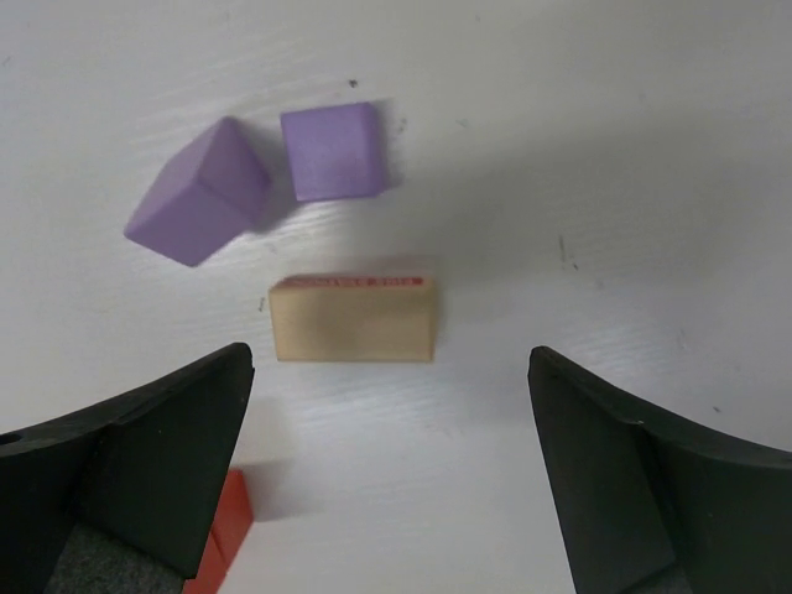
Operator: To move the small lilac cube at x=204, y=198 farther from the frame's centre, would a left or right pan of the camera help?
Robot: Right
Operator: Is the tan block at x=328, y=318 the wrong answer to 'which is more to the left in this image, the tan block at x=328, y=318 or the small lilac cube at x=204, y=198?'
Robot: Yes
